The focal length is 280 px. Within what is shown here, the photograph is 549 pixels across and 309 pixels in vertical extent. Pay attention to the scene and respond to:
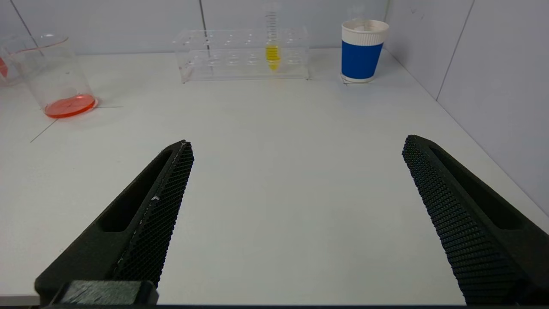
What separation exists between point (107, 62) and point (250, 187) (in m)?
0.526

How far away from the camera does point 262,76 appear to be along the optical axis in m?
0.525

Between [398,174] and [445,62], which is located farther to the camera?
[445,62]

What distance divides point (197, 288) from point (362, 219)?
157mm

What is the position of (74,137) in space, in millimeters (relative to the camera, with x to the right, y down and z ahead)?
(-281, -28, 384)

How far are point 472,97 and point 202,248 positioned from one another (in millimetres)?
377

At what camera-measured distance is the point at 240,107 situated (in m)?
0.439

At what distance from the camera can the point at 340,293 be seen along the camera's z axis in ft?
0.692

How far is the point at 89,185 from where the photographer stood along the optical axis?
0.310 metres

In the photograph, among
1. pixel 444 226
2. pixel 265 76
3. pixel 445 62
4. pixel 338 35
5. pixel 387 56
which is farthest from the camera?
pixel 338 35

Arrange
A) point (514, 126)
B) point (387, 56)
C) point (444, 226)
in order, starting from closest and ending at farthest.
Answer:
point (444, 226)
point (514, 126)
point (387, 56)

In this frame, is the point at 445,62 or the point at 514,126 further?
the point at 445,62

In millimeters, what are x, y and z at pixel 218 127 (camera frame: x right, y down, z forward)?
(-83, -43, 395)

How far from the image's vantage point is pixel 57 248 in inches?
9.72

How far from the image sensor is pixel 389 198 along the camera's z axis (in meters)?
0.284

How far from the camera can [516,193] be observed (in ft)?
0.938

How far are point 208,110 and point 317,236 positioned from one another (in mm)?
273

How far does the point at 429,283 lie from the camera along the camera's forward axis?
0.706ft

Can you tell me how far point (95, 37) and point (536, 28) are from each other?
2.558 feet

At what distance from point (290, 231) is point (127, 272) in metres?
0.198

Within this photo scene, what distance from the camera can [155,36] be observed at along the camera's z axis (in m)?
0.636

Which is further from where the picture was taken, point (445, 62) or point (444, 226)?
point (445, 62)

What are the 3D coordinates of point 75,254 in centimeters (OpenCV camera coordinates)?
(-5.0, 2.4, 6.8)
